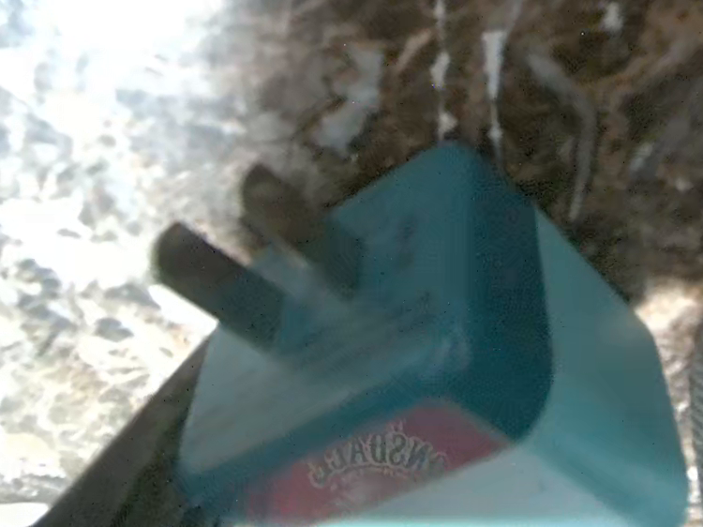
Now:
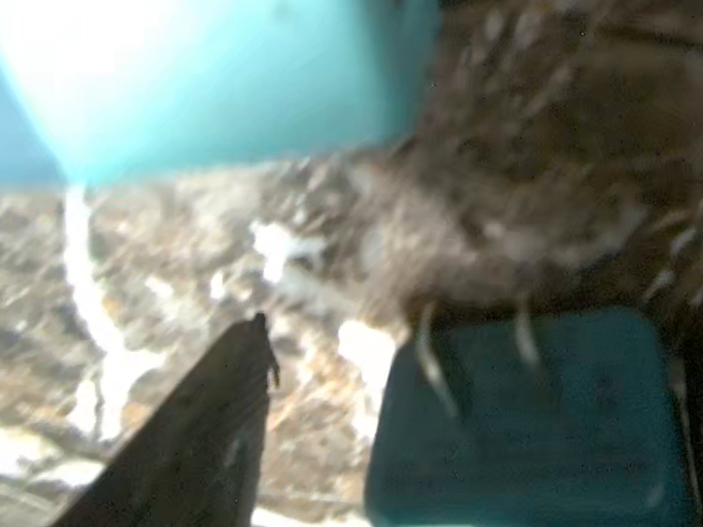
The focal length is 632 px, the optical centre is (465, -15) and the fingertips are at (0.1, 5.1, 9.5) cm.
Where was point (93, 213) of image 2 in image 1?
out of view
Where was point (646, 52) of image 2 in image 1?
out of view
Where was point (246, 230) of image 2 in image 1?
out of view
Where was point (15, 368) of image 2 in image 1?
out of view
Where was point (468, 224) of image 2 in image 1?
[202, 132]
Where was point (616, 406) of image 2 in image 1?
[412, 260]
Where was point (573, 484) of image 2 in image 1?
[361, 367]
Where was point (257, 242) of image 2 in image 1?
[4, 227]
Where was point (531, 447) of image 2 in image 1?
[326, 341]
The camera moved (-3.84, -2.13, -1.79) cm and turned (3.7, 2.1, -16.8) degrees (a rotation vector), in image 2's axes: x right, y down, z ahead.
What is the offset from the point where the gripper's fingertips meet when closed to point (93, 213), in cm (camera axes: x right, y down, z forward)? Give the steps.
Match in image 1: out of view, so can't triangulate
Estimated depth ≈ 10.0 cm
Right of the camera ≈ -5.9 cm
Down from the camera ≈ 3.4 cm
Offset = (right, down, depth) - fingertips = (-5.9, 3.4, 10.0) - (0.1, 5.1, 9.5) = (-6.0, -1.7, 0.5) cm
Would closing now pinch that exact spot? no
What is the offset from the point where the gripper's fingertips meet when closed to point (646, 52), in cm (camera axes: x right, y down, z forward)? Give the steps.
Match in image 1: out of view, so can't triangulate
Estimated depth ≈ 7.6 cm
Right of the camera = (x - centre x) × depth / focal length = (646 - 465) × 7.6 / 632 = 2.2 cm
Down from the camera = (y - centre y) × depth / focal length = (52 - (-15)) × 7.6 / 632 = 0.8 cm
Offset = (right, down, depth) - fingertips = (2.2, 0.8, 7.6) - (0.1, 5.1, 9.5) = (2.1, -4.3, -1.9) cm
Would closing now pinch that exact spot? no
